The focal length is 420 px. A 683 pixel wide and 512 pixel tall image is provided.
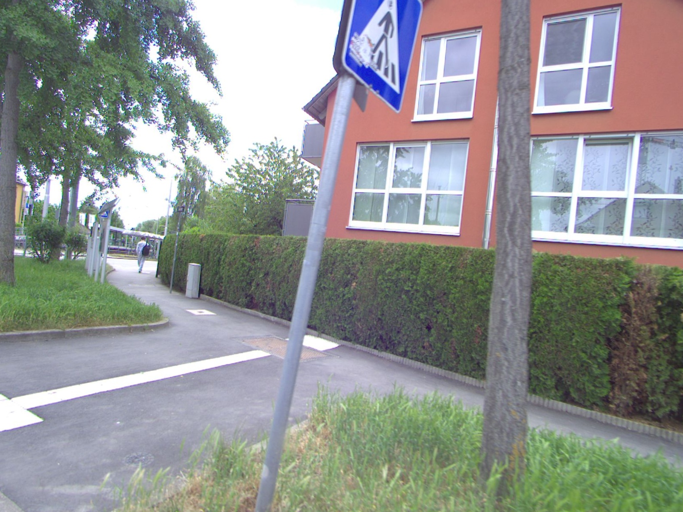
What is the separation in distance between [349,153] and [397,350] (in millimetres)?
5208

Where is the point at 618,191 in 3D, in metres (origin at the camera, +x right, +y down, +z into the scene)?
(5.78, -1.29, 9.19)

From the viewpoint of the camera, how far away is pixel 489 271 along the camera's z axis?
586cm

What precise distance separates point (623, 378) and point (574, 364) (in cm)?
52

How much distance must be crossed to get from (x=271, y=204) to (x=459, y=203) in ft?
57.5

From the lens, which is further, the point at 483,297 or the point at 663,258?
the point at 663,258

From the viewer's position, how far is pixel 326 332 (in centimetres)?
793

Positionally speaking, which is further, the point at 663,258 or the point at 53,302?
the point at 663,258

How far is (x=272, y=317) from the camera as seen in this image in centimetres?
920

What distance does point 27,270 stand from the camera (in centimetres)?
1076

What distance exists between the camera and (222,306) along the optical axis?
10.8m

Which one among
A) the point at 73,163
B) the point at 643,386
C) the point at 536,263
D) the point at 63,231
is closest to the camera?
the point at 536,263

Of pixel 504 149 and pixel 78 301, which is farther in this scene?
pixel 78 301

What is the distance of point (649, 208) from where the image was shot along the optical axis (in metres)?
9.06

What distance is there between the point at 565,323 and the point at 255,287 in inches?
256

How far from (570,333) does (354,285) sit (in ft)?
10.7

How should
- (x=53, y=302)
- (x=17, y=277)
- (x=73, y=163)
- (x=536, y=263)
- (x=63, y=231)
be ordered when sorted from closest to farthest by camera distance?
(x=536, y=263), (x=53, y=302), (x=17, y=277), (x=73, y=163), (x=63, y=231)

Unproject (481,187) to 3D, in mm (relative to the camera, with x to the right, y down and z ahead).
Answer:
(3265, -1544, 10104)

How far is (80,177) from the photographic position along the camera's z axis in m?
13.2

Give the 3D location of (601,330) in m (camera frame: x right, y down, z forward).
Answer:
(3.05, 0.85, 5.12)

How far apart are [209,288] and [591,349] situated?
31.4 ft

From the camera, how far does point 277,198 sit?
2542cm

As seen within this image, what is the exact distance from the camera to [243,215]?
26.0m
